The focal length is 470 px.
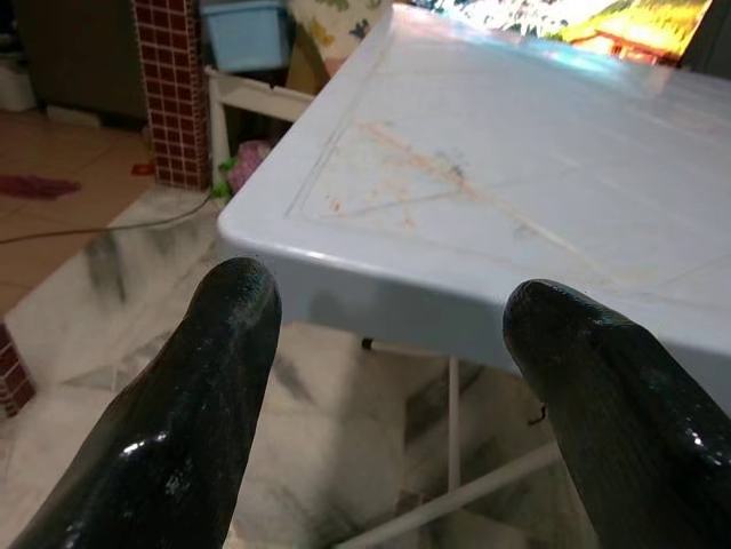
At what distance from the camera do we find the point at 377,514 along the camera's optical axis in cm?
83.1

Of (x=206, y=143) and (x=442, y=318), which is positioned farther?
(x=206, y=143)

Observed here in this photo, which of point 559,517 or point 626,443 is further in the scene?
point 559,517

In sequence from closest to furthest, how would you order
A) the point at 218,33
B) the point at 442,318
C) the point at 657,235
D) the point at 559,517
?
the point at 442,318 → the point at 657,235 → the point at 559,517 → the point at 218,33

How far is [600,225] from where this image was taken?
0.937 ft

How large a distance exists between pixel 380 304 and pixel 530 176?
0.17 meters

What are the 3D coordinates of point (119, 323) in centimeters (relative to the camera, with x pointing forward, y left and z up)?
(104.3, 57.5, -11.1)

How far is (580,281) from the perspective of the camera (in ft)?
0.76

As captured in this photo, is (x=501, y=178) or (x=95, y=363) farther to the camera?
(x=95, y=363)

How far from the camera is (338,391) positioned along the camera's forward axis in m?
1.00

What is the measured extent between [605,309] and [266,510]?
0.86 m

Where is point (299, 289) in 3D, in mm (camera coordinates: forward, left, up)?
(224, 35, -8)

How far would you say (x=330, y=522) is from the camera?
0.81 metres

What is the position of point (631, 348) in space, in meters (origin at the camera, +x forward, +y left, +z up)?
(0.070, -0.040, -0.011)

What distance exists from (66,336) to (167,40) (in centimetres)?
83.3

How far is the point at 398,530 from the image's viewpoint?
2.502ft

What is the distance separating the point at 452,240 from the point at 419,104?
0.22 m

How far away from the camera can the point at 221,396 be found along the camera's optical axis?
6.5 centimetres

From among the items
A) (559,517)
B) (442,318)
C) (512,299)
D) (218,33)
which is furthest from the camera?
(218,33)

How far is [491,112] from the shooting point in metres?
0.43

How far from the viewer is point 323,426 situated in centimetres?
93.4

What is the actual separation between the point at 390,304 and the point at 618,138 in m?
0.34

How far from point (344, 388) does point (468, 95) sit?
0.71m
